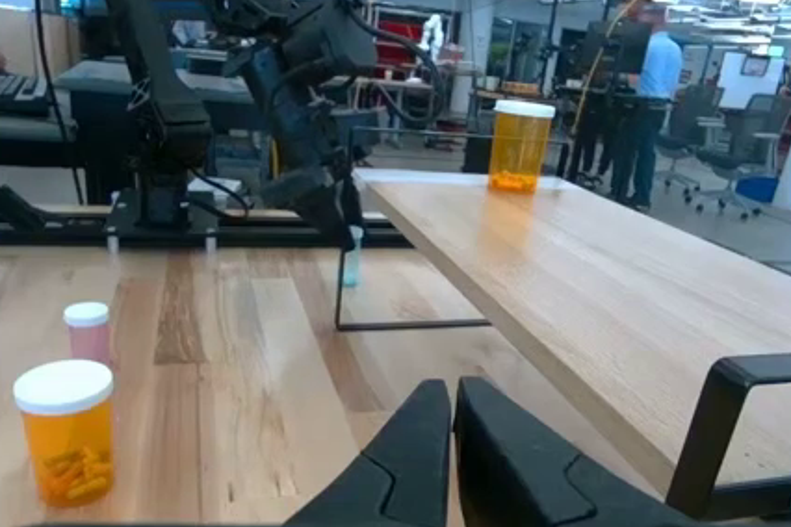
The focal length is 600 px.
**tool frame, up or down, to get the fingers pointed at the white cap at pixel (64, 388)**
down

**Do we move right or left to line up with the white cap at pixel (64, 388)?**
left

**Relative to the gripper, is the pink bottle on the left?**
yes

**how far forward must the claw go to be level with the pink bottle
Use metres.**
~0.267 m

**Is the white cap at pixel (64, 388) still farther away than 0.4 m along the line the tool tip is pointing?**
no

